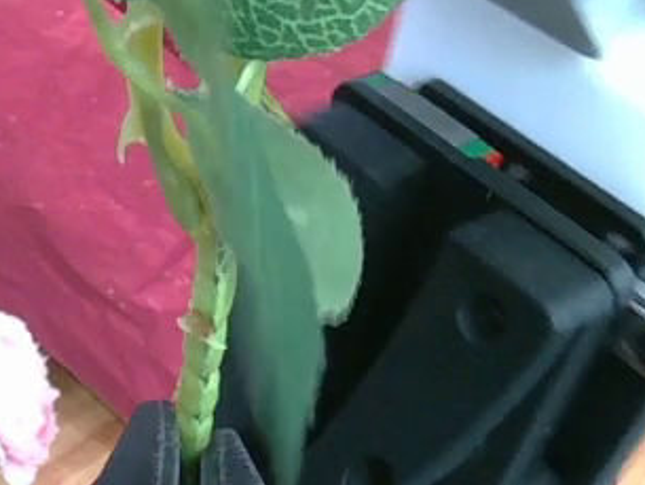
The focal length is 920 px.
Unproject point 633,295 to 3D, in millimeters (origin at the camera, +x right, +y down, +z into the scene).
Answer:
(44, 8, 138)

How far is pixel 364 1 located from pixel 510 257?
1.63 inches

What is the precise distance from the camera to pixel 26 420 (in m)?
0.392

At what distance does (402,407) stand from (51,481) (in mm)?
380

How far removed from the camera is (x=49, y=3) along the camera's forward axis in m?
0.610

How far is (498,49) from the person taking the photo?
157 mm

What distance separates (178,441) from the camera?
129mm

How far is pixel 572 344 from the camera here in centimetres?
13.3

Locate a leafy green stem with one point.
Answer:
(206, 337)

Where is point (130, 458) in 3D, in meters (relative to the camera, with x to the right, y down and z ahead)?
(-0.026, 0.029, 0.118)

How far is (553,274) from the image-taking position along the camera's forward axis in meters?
0.133

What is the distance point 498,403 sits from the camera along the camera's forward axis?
13.5 cm

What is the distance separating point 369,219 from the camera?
14.9cm

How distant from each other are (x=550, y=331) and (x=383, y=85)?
0.180 ft
